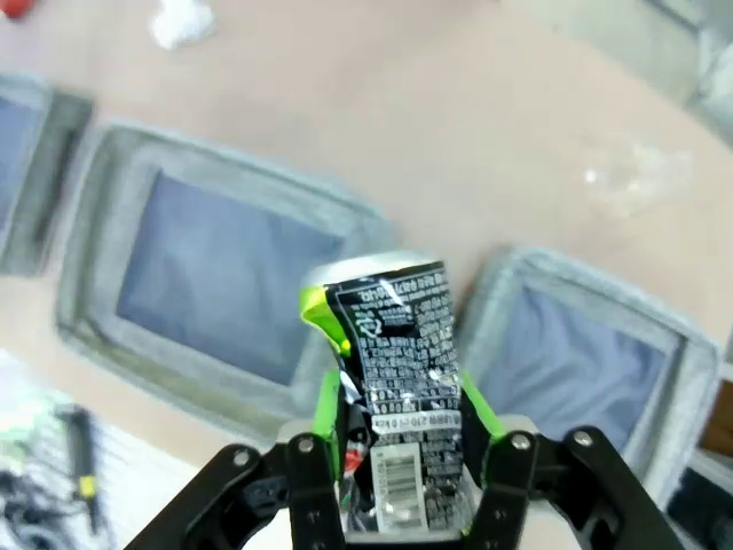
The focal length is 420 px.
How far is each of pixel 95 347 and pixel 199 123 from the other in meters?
0.247

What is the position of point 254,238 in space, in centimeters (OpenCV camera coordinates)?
(-10.8, -4.1, 38.4)

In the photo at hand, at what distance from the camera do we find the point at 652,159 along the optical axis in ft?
1.243

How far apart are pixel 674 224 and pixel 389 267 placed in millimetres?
434

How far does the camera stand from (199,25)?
14.16 inches

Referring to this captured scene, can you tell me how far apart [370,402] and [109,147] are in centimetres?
35.6

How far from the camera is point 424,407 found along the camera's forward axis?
12.1 centimetres

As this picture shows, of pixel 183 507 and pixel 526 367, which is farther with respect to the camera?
pixel 526 367

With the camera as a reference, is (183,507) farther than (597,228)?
No

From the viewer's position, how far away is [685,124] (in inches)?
14.75

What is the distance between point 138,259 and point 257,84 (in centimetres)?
21.4

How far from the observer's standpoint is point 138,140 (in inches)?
13.73

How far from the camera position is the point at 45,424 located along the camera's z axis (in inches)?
20.72

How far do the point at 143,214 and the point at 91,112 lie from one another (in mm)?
150

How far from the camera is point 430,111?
0.376 metres

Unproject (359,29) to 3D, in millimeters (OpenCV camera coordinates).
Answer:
(-10, -255, 368)

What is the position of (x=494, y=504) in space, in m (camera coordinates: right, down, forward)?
(0.026, 0.046, 0.076)

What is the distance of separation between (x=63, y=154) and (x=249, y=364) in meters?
0.312

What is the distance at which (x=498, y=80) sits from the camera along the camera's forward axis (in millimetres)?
373

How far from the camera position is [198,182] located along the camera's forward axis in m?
0.378

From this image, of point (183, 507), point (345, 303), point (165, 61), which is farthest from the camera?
point (165, 61)

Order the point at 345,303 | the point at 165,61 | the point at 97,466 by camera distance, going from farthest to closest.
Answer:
the point at 97,466, the point at 165,61, the point at 345,303

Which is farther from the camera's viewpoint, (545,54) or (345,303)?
(545,54)
